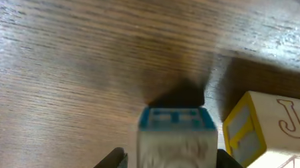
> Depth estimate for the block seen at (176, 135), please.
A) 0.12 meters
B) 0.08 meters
B
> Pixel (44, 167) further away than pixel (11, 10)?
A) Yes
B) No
A
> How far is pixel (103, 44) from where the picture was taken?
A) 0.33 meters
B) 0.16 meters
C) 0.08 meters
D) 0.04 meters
C
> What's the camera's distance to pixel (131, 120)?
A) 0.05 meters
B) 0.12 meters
B
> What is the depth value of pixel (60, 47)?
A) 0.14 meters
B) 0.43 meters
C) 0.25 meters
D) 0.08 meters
D
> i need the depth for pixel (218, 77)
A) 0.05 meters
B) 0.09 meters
B
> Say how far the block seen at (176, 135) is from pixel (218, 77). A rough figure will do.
0.03 meters
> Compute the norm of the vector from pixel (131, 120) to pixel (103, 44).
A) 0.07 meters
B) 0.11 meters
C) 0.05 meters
C
